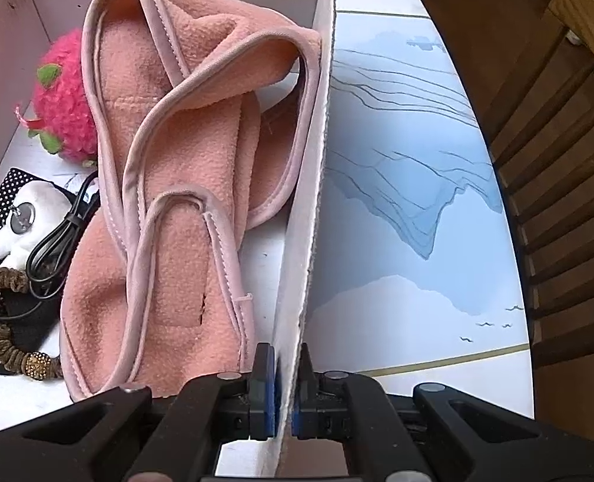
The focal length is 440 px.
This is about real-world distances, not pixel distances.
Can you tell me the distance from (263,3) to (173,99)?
0.361ft

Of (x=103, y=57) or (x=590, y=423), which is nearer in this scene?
(x=103, y=57)

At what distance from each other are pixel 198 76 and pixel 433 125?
0.199 m

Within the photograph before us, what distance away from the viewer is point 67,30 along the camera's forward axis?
232 millimetres

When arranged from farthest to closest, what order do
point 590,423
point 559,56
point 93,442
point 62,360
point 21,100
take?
1. point 559,56
2. point 590,423
3. point 21,100
4. point 62,360
5. point 93,442

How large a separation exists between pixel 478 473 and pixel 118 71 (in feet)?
0.650

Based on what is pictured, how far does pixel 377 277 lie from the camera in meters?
0.238

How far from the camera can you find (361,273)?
239 mm

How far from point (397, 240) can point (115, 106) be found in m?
0.168

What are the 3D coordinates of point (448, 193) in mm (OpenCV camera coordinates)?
(97, -31, 267)

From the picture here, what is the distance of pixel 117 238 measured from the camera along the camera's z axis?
17.1 cm

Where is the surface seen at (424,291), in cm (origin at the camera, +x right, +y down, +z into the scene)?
(7.2, 2.9, 23.8)

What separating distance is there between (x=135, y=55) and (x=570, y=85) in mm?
513

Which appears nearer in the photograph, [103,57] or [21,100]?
[103,57]

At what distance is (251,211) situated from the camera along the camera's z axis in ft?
0.671

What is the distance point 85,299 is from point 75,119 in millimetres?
91

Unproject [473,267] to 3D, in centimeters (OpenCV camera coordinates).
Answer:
(10.6, 1.6, 24.7)

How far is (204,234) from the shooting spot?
0.173 metres

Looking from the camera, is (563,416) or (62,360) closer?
(62,360)

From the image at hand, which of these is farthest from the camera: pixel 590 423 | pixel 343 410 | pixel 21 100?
pixel 590 423

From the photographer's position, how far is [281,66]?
15.6 centimetres

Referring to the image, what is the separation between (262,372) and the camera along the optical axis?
10.3 centimetres

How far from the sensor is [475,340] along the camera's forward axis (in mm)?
229
